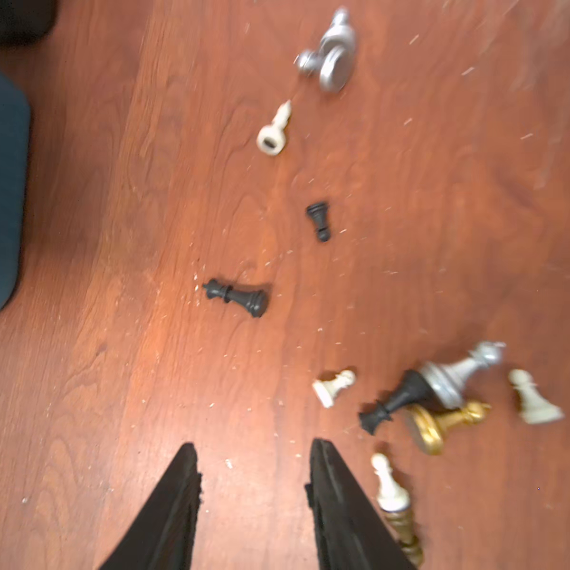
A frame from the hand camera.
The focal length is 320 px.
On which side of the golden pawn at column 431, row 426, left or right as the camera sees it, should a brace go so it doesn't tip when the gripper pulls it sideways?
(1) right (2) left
(2)
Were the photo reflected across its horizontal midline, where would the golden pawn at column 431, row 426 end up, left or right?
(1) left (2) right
(2)
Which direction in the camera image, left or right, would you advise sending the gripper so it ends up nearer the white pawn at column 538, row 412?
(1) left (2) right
(2)
